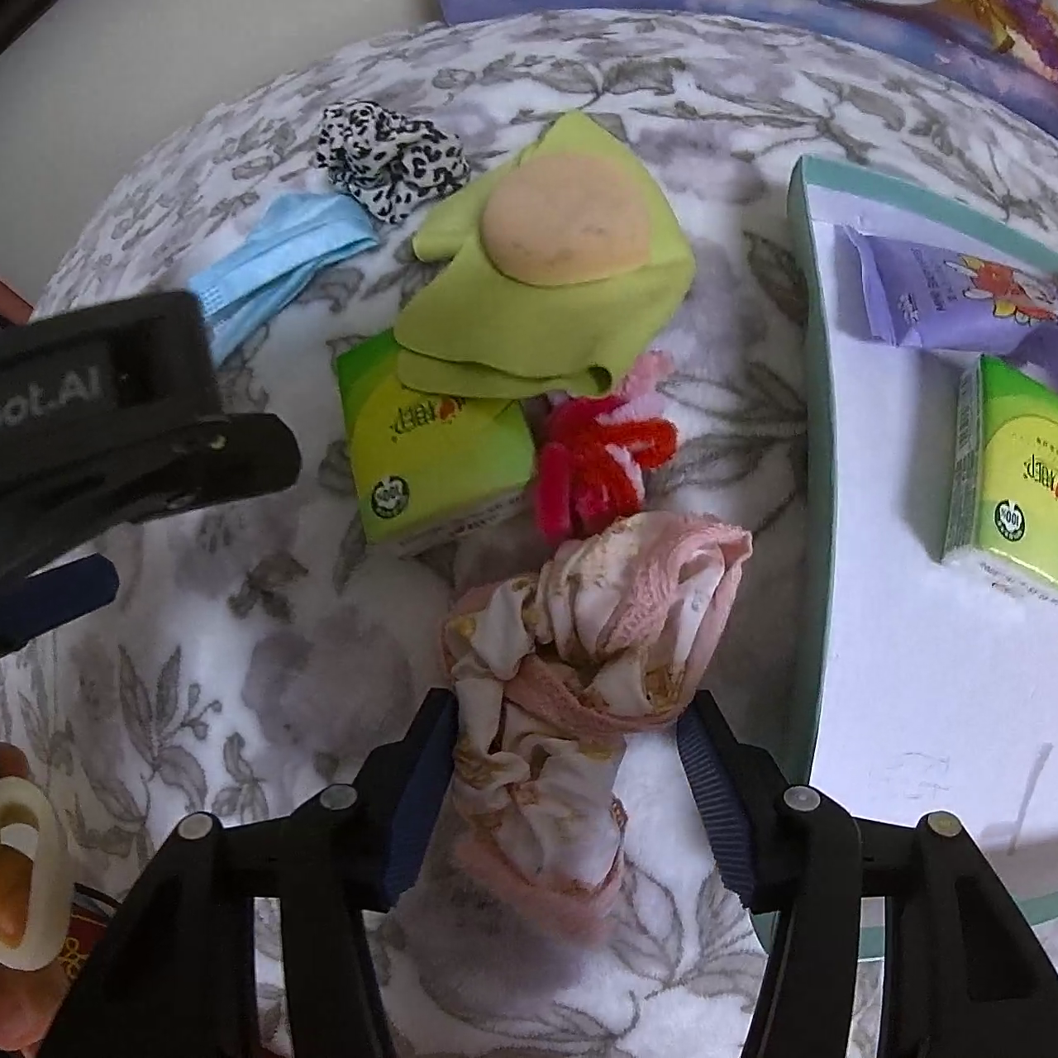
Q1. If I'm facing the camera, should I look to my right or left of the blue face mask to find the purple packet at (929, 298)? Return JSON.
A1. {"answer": "left"}

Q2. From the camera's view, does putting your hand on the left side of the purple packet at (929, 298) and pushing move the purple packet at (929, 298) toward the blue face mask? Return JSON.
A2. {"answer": "no"}

